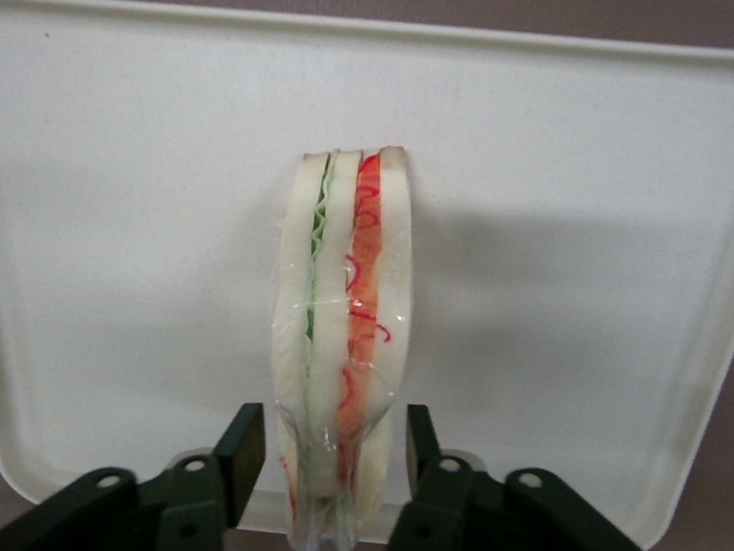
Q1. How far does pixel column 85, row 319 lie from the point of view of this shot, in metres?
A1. 0.233

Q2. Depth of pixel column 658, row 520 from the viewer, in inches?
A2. 9.9

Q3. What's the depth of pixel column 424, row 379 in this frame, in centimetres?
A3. 23.4

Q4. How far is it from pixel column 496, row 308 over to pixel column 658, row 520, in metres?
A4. 0.163

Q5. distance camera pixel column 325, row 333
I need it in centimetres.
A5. 14.2

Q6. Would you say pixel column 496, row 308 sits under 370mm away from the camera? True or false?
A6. true

